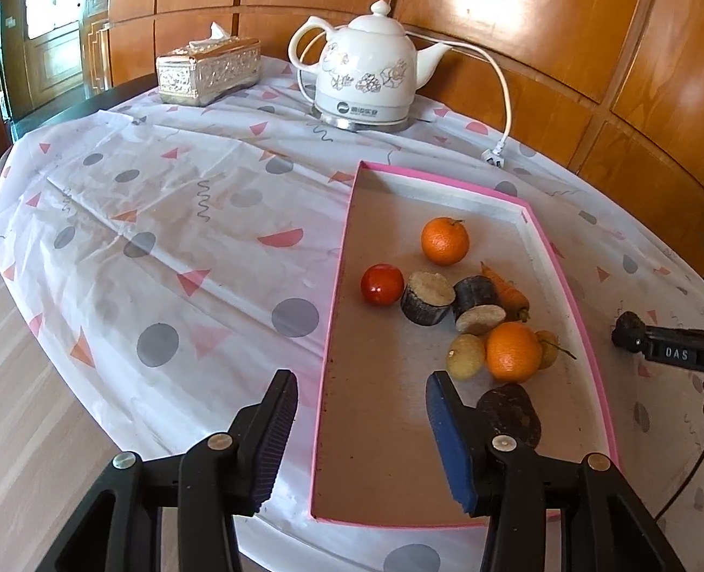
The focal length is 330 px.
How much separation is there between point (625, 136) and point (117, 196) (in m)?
0.711

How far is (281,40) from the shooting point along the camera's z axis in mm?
558

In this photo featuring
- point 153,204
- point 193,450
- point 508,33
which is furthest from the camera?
point 508,33

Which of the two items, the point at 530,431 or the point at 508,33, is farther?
the point at 508,33

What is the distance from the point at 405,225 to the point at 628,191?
1.492ft

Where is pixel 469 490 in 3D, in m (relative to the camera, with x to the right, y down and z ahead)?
(0.027, 0.048, 0.064)

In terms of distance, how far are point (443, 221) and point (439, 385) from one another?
0.581ft

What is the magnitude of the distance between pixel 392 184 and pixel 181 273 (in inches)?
8.50

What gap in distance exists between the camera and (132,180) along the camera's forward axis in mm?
302

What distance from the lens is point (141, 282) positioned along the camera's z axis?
8.40 inches

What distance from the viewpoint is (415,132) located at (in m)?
0.464

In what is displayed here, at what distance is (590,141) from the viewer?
0.407 m

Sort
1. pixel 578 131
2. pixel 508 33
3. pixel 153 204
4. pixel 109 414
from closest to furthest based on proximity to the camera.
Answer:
pixel 109 414 → pixel 153 204 → pixel 508 33 → pixel 578 131

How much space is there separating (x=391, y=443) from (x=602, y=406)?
148mm

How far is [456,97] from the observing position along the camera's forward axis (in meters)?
0.483

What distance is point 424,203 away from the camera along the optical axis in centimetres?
32.7

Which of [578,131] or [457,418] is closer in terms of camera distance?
[457,418]

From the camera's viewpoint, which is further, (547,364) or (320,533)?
(547,364)

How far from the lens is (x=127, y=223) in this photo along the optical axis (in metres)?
0.253

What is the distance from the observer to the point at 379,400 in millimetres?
185

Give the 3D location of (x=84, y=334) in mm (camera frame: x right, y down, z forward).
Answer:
(-201, 36, 189)

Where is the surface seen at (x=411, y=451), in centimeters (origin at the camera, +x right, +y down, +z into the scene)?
(3.2, 9.2, 16.6)

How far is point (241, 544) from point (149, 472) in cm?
11.9
